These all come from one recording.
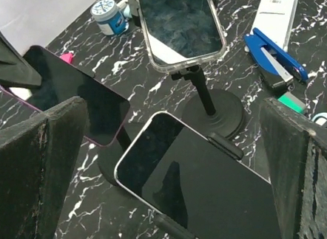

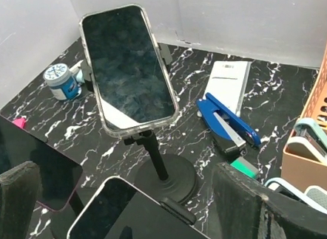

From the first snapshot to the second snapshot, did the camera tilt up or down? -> up
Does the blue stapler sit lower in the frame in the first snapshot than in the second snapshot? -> no
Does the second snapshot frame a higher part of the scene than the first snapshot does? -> yes
